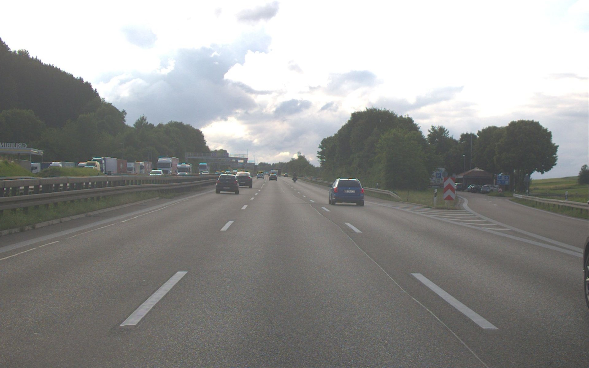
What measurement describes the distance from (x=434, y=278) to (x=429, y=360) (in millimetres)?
6821

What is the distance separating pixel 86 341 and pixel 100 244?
40.9 feet

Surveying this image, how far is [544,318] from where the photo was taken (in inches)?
450

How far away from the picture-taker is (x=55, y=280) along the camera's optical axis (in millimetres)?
14765

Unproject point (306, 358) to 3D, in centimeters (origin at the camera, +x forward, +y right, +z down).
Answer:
(874, 12, 147)

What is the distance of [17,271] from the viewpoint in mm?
15899

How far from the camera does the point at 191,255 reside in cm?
1933

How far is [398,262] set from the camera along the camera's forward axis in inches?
725

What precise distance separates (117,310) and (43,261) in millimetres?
6285

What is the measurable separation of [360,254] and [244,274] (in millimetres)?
4727

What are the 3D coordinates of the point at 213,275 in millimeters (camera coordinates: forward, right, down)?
(15716, -1175, 1410)

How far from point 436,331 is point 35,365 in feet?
12.9

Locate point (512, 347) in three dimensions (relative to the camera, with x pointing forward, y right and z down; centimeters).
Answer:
(940, 197, 149)

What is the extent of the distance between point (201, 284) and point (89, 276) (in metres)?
1.87

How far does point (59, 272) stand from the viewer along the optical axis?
15937 millimetres

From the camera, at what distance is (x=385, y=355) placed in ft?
29.5

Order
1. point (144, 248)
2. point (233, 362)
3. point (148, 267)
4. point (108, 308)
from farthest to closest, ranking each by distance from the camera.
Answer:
point (144, 248) > point (148, 267) > point (108, 308) > point (233, 362)

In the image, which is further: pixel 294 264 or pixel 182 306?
pixel 294 264

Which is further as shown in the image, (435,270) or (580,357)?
(435,270)

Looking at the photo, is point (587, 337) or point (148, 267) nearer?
point (587, 337)

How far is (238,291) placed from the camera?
13.6 m

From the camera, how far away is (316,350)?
918 centimetres

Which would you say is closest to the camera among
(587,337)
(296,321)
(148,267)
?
(587,337)
